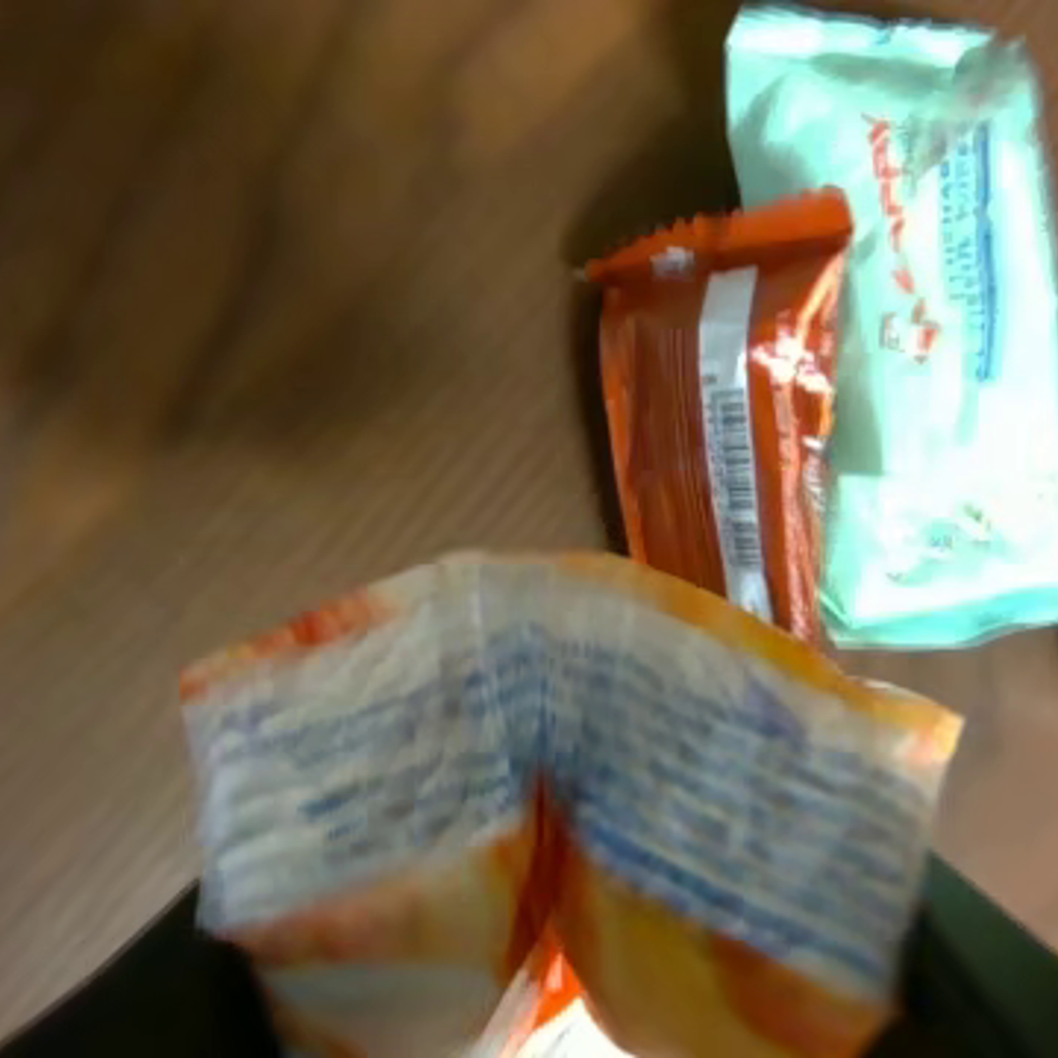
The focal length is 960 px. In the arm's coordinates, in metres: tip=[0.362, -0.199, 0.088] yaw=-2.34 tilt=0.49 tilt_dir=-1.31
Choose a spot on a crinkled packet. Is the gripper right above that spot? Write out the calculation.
Crinkled packet: at (689, 827)
Spot straight below the gripper: (545, 875)
Offset right in the image ≈ 0.003 m
Offset up in the image ≈ 0.014 m
Image right, in the arm's axes = (cos(yaw), sin(yaw)) = (cos(-2.34), sin(-2.34)) = (-0.696, -0.718)
Image up, in the arm's axes = (-sin(yaw), cos(yaw)) = (0.718, -0.696)
Move = offset right × image right + offset up × image up = 0.003 × (-0.696, -0.718) + 0.014 × (0.718, -0.696) = (0.008, -0.012) m
Target = tip + move = (0.362, -0.199) + (0.008, -0.012) = (0.370, -0.211) m
Distance to move = √(0.008² + (-0.012)²) = 0.014 m
Lined up (within 0.02 m)? 0.014 < 0.02, so yes
